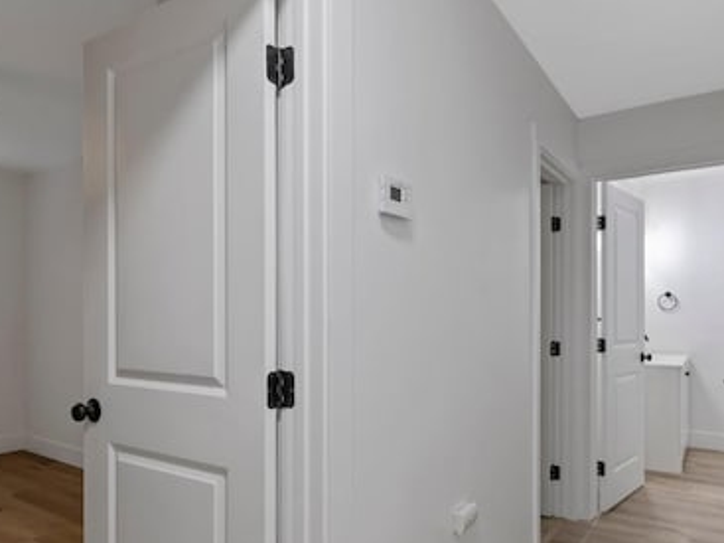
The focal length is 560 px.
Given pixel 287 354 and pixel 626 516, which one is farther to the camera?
pixel 626 516

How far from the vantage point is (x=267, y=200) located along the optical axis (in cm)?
127

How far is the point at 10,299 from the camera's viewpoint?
189 inches

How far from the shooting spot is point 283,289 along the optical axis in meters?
1.26

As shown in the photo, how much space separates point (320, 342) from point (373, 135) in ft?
1.88

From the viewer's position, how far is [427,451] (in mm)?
1645

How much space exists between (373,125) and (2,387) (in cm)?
469

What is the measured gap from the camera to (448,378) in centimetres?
179

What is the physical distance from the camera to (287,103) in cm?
129

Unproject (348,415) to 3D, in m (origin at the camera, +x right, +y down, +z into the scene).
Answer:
(-0.03, 0.35, 1.30)

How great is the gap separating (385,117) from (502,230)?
898 millimetres

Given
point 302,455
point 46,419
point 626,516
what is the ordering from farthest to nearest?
point 46,419
point 626,516
point 302,455

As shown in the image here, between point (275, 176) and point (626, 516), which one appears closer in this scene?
point (275, 176)

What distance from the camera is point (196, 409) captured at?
1.34 metres

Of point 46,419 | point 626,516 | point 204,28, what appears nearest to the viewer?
point 204,28

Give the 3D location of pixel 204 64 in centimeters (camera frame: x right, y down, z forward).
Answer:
(-39, -50, 142)

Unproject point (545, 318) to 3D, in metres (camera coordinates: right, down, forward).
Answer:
(1.10, 0.29, 3.31)

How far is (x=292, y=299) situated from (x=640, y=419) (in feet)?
10.9

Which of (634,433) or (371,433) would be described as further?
(634,433)

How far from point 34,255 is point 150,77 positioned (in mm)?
3984

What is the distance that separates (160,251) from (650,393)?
158 inches

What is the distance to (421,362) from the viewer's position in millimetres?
1639

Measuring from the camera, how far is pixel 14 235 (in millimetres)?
4833
